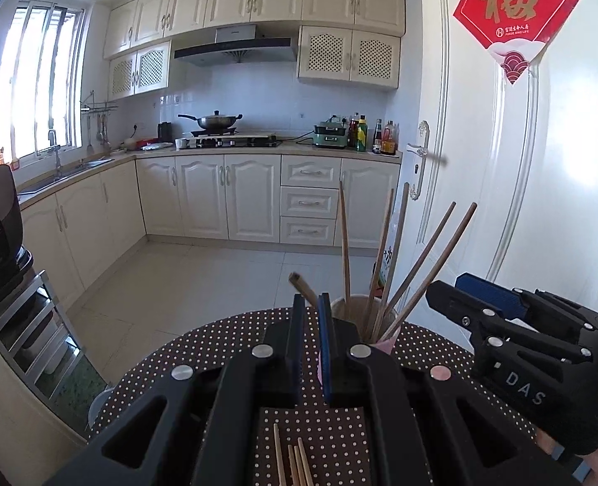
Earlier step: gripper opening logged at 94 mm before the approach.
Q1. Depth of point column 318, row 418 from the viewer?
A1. approximately 24.0 centimetres

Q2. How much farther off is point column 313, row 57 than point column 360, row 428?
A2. approximately 123.8 centimetres

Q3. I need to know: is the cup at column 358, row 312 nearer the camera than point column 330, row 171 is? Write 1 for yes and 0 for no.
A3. 1

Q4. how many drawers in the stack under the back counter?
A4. three drawers

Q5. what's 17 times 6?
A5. 17 times 6 is 102.

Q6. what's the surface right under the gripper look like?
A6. It's a round tabletop with a dark cover and white polka dots.

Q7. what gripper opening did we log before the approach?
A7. 94 mm

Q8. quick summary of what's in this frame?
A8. A black gripper is over a polka-dot table with a container of wooden sticks, in a kitchen with white cabinets and a pan on the stove.

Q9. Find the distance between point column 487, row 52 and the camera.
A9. approximately 31.4 centimetres

